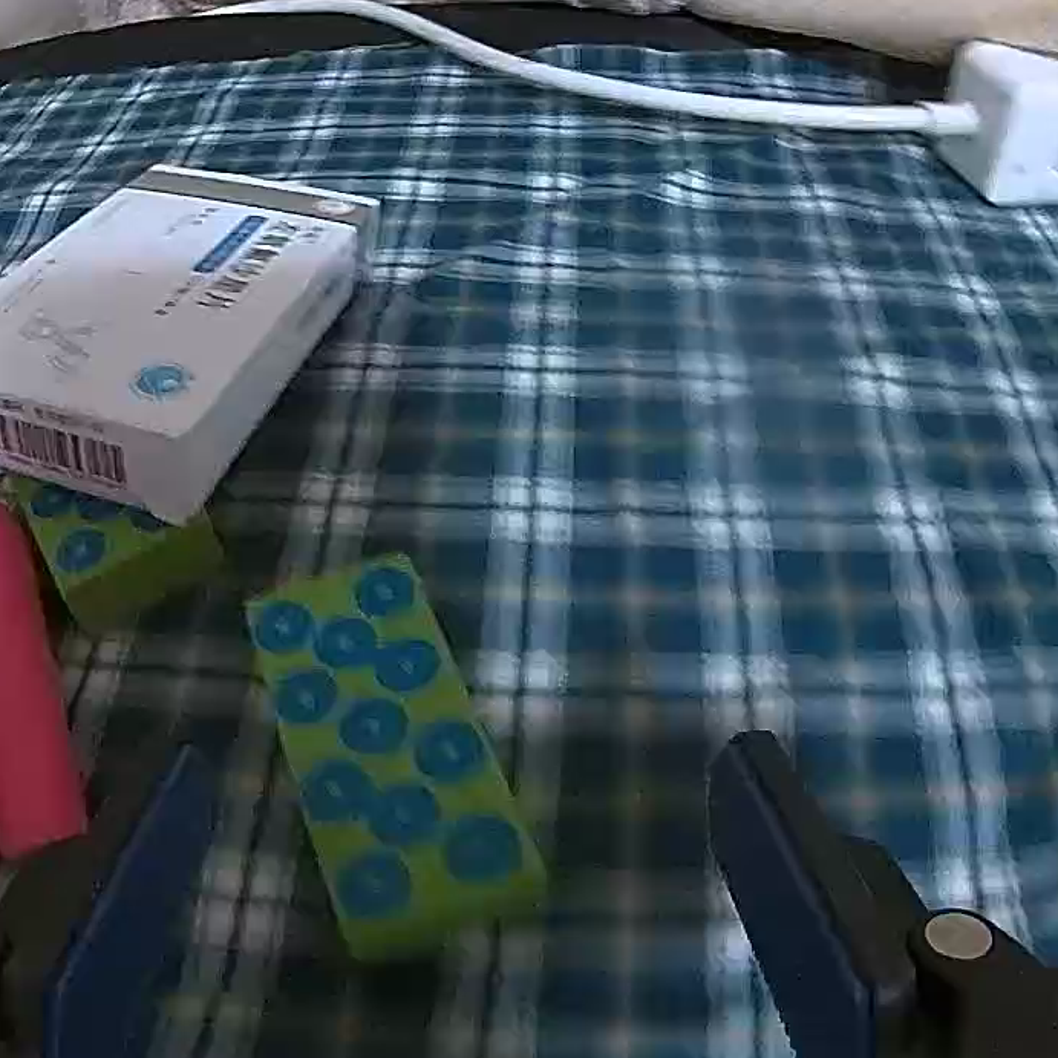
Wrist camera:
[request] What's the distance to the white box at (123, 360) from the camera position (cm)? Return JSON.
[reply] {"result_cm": 15.8}
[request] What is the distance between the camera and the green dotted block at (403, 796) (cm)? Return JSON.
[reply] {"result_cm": 12.6}
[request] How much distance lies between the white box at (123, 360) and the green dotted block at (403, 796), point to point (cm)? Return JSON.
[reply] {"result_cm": 8.9}
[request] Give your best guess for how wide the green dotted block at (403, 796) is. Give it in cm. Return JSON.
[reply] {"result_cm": 2.7}
